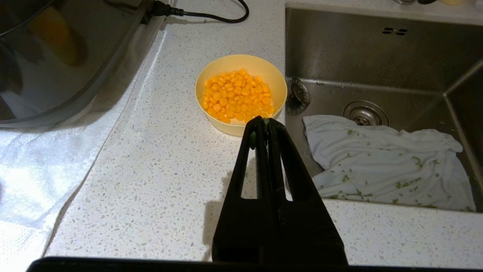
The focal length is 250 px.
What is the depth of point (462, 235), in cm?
28.3
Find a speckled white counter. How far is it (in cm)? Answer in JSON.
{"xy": [162, 181], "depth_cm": 32.9}
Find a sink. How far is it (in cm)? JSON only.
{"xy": [377, 49], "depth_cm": 56.0}
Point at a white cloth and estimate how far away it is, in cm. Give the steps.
Location: (385, 162)
Endpoints: (310, 154), (464, 170)
Apparent size = √((464 - 310)² + (170 - 154)²) = 155 px
Actual size ≈ 36.6 cm
Depth = focal length × actual size / apparent size = 250 × 36.6 / 155 = 59.0 cm
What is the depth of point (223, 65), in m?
0.334
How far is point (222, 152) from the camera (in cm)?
35.1
